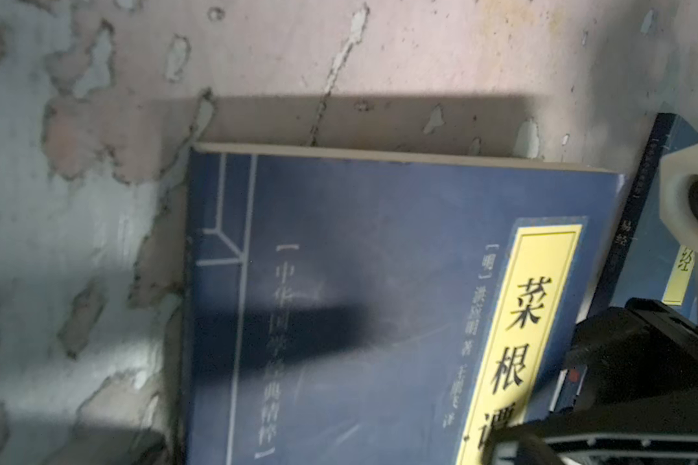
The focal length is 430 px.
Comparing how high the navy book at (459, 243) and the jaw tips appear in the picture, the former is higher.
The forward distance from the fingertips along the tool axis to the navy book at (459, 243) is 25 millimetres.
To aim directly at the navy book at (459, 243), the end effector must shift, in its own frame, up.
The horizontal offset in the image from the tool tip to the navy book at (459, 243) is 28 millimetres right.
